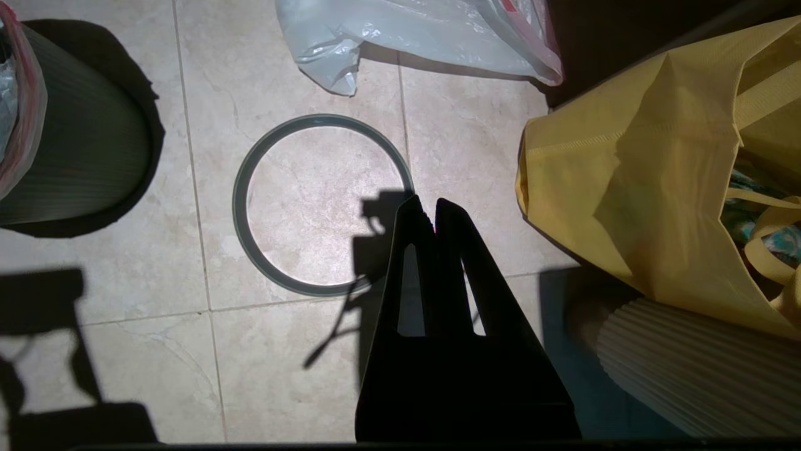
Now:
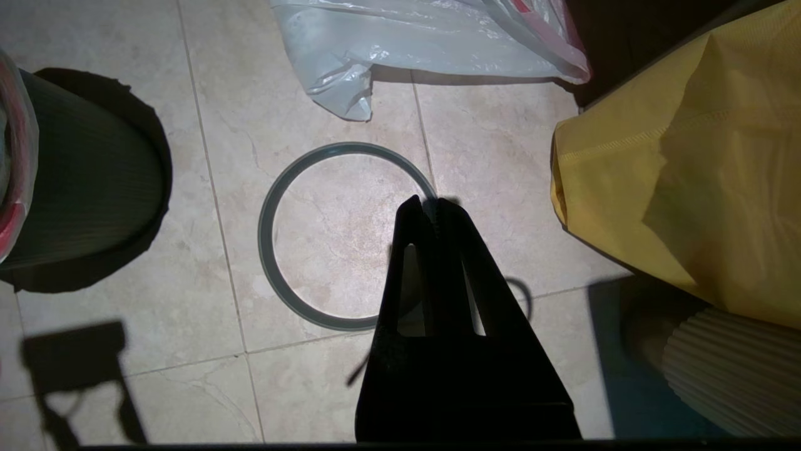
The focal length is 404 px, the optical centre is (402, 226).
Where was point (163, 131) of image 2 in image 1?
[142, 80]
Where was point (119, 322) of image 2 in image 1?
[78, 269]
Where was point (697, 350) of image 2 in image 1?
[627, 332]
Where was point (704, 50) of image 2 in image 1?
[661, 67]
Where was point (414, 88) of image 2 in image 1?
[399, 69]
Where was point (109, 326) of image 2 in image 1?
[67, 272]
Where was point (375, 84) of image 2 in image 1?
[362, 61]
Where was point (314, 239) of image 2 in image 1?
[288, 205]
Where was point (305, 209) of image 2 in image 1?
[281, 175]
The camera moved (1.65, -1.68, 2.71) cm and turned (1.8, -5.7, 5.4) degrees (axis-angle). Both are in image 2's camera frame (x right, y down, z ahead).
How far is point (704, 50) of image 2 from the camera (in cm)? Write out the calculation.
Same point in image 1: (661, 67)
Lens distortion: small
Without the rotation = (661, 67) rotated by (-1.8, 5.7, -5.4) degrees = (701, 44)
Shift in y = 44 - 50 = -6 px, too small to triangulate
Depth ≈ 28.2 cm
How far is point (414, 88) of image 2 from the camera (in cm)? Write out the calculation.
Same point in image 1: (399, 69)
Lens distortion: small
Without the rotation = (399, 69) rotated by (-1.8, 5.7, -5.4) degrees = (425, 82)
Shift in x = 425 - 414 = 11 px
Pixels from centre = 425 - 402 = 23 px
Depth = (focal length * move right - pixels from centre * move ahead) / shift = (404 * 1.65 - 23 * 2.71) / 11 = (666.6 - 62.33) / 11 = 604.27 / 11 = 54.9 cm
